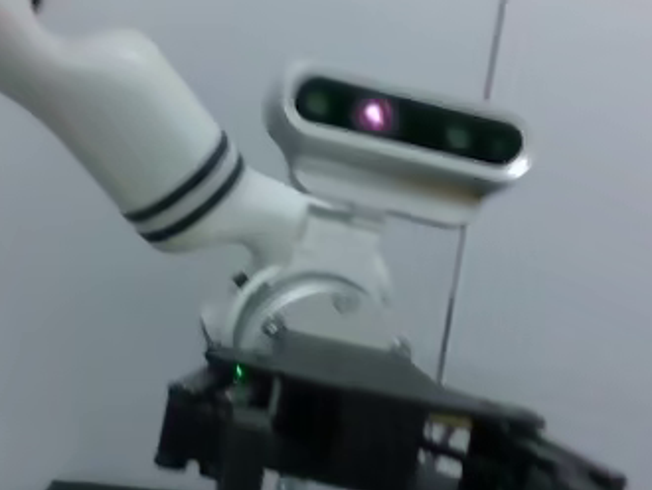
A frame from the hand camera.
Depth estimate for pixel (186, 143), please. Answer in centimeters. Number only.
45.9
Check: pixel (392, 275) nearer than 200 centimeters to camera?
yes
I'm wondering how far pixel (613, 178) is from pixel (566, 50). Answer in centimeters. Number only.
8.1
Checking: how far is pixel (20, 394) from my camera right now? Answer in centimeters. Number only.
73.9
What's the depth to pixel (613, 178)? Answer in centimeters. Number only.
72.1
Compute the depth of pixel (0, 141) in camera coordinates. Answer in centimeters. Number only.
70.7
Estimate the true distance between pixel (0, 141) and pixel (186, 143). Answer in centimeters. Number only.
28.5
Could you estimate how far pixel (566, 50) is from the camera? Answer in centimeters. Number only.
70.5
